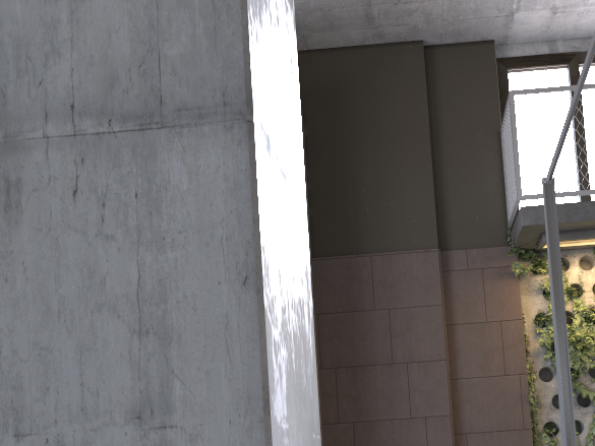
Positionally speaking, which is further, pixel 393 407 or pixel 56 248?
pixel 393 407

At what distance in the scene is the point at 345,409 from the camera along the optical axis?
7.85 metres

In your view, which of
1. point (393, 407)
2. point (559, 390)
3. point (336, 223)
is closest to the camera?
point (559, 390)

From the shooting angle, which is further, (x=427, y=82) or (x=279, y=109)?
(x=427, y=82)

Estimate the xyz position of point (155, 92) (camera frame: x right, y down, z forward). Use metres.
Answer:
(-0.17, -0.15, 1.14)

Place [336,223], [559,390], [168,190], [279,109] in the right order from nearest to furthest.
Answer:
[168,190] < [279,109] < [559,390] < [336,223]

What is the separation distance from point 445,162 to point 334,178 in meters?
1.06

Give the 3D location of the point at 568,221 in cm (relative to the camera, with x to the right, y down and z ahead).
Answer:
(221, -2, 728)

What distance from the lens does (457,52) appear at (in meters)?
8.74

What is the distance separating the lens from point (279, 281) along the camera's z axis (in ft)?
3.92

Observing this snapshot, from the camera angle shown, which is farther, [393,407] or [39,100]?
[393,407]

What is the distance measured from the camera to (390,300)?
8.06 m

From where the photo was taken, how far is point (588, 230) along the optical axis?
7508 mm

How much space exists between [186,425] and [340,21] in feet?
24.9

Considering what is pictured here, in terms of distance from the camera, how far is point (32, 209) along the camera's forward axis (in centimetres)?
113

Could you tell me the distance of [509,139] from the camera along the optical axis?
790 cm

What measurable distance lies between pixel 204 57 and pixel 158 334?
0.34m

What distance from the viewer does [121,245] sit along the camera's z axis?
1100 mm

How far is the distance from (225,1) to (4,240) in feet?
1.29

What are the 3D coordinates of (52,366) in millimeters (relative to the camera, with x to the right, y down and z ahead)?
(-289, 170, 1073)

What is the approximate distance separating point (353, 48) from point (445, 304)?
255 centimetres

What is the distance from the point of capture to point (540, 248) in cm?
792

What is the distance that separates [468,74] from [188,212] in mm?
7885
